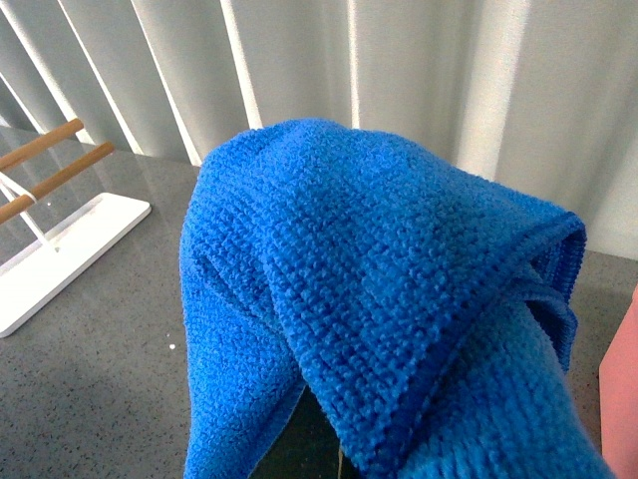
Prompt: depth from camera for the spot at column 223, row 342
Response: Around 9.5 cm

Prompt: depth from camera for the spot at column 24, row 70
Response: Around 73.2 cm

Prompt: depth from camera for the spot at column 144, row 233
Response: Around 57.8 cm

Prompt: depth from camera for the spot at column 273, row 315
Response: Around 7.6 cm

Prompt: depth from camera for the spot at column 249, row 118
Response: Around 56.1 cm

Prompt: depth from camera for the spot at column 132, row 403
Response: Around 36.9 cm

